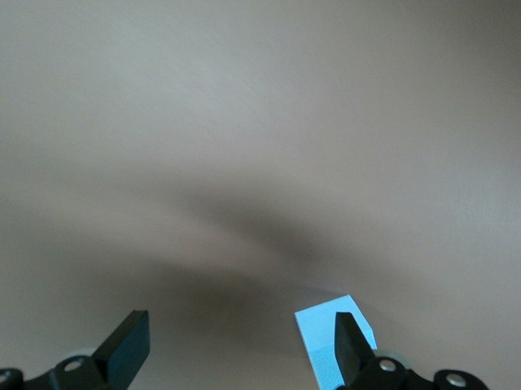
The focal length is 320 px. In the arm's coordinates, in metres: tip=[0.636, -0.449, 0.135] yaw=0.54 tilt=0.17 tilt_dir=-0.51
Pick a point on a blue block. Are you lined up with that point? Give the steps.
Blue block: pixel (315, 321)
Going straight down, the gripper lands at: (239, 239)
Error right in the picture ~ 0.061 m
Error up in the picture ~ -0.064 m
Picture right, in the arm's axes = (cos(yaw), sin(yaw)) = (cos(0.54), sin(0.54)) = (0.858, 0.514)
Picture up, in the arm's axes = (-sin(yaw), cos(yaw)) = (-0.514, 0.858)
Move = error right * picture right + error up * picture up = 0.061 * (0.858, 0.514) + (-0.064) * (-0.514, 0.858) = (0.085, -0.024) m
Goal = tip + move = (0.636, -0.449) + (0.085, -0.024) = (0.721, -0.473) m
Distance to move = sqrt(0.085**2 + (-0.024)**2) = 0.088 m
Lined up (within 0.02 m)? 0.088 >= 0.02, so no
